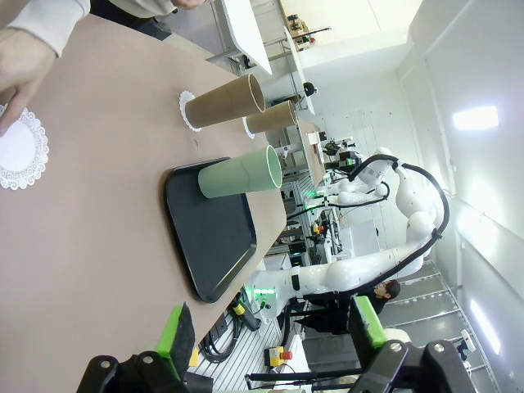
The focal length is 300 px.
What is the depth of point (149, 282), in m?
0.411
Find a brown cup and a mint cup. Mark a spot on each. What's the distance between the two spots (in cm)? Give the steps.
Brown cup: pixel (239, 98), depth ≈ 55.9 cm
Mint cup: pixel (255, 171), depth ≈ 54.8 cm
Offset across the image ≈ 14.9 cm
Depth offset = 55.9 − 54.8 = 1.1 cm
Straight-line distance = √(offset across the image² + depth offset²) = √(14.9² + 1.1²) = 14.9 cm
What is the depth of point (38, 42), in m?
0.203
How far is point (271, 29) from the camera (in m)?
3.780
